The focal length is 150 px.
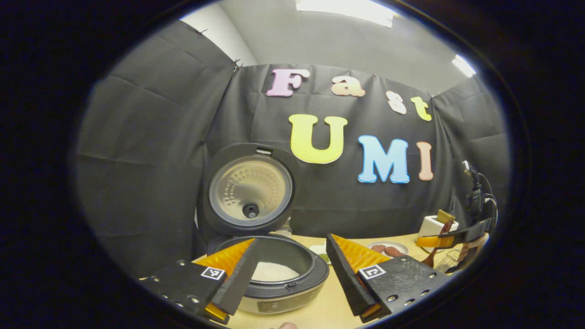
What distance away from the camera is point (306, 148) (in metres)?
0.844

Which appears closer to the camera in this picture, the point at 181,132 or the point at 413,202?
the point at 181,132

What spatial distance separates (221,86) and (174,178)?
0.866m

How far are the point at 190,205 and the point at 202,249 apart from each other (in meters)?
0.361

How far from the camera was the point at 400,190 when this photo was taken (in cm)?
74.5

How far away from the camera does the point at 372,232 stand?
0.759 metres

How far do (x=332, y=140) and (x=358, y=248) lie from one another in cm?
79.5

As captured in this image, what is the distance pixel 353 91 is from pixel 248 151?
3.305ft

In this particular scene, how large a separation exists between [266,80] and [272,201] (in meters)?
1.090

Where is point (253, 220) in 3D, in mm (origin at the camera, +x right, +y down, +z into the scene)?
(-110, 173, 379)

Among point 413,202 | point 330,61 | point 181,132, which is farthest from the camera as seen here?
point 330,61

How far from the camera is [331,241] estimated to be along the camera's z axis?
0.125 meters

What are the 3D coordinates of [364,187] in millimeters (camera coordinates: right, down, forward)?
(430, 144, 786)

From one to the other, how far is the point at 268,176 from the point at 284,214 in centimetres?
14.7

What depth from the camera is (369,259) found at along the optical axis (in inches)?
3.15

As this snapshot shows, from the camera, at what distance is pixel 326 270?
0.226 metres

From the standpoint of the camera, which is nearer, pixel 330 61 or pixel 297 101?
pixel 297 101

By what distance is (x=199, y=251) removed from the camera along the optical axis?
626 mm

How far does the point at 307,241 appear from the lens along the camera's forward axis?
2.284ft

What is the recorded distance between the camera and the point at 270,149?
33.0 centimetres

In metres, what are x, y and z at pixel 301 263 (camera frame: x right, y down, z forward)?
(0.024, 0.293, 0.307)

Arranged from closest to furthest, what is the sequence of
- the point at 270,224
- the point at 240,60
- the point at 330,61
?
the point at 270,224 < the point at 240,60 < the point at 330,61

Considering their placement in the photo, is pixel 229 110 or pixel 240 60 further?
pixel 240 60
